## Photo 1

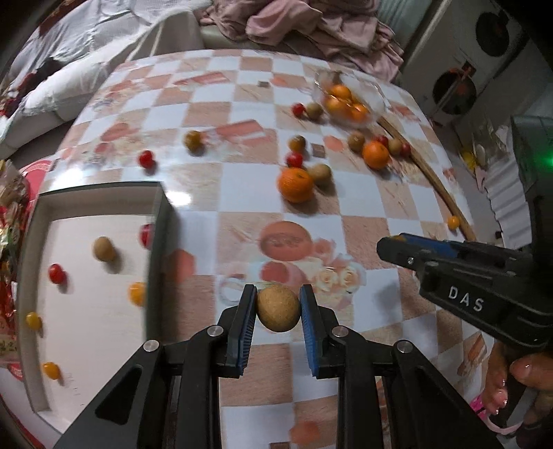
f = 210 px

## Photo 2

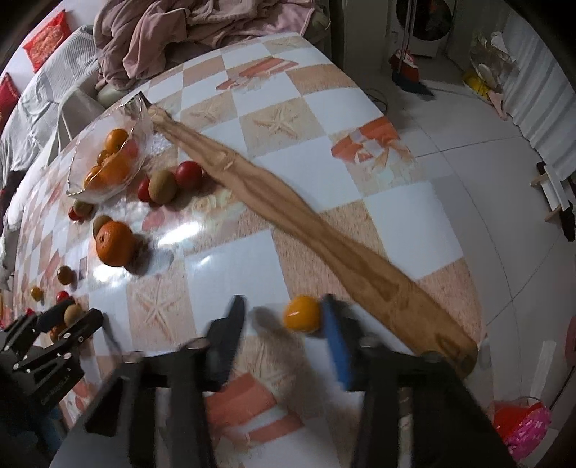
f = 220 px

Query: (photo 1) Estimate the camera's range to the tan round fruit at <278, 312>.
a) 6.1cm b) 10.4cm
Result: b
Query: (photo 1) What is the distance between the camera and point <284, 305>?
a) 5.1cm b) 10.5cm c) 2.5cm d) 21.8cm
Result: b
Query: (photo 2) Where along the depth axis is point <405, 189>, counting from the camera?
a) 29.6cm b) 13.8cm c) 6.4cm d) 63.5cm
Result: b
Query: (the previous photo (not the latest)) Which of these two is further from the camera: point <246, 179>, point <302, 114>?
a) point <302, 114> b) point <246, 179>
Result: a
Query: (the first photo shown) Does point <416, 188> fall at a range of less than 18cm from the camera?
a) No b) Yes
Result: a
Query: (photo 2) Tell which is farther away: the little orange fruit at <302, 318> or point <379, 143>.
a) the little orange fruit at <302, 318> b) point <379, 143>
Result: b
